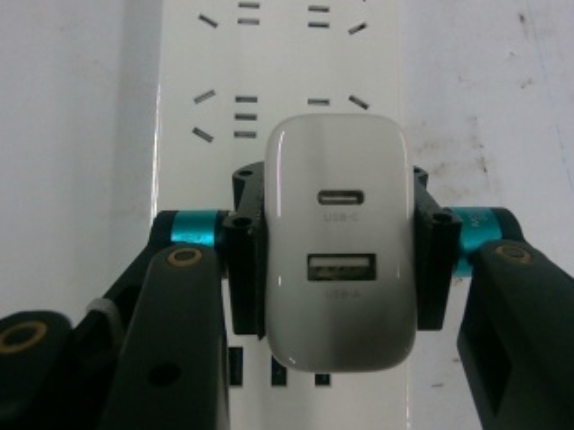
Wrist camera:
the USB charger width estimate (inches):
1.3
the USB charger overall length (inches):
2.3
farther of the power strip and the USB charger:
power strip
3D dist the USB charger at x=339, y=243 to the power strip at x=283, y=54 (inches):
3.2
